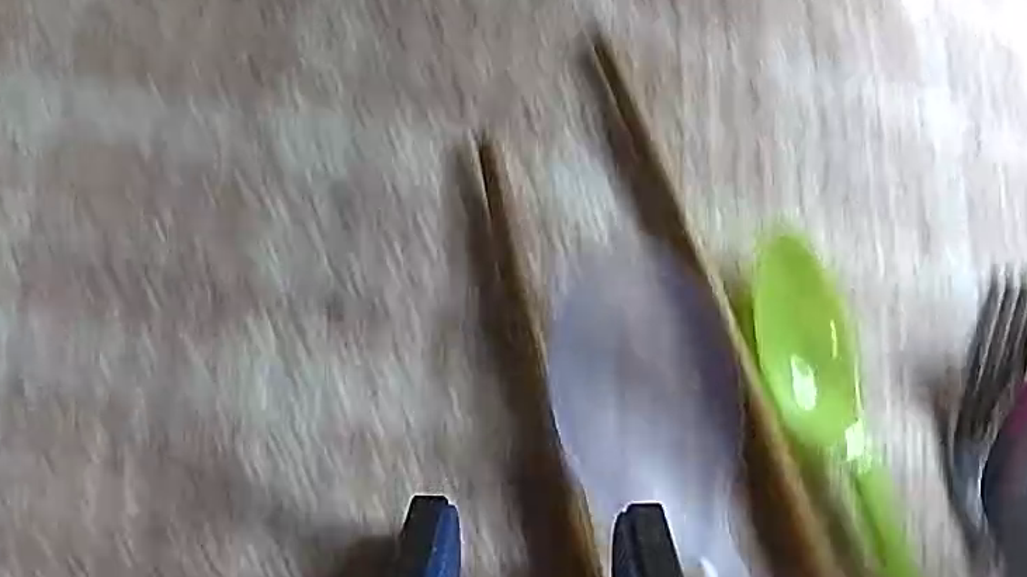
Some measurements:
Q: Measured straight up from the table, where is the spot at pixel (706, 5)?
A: 0.00 m
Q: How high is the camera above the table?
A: 0.13 m
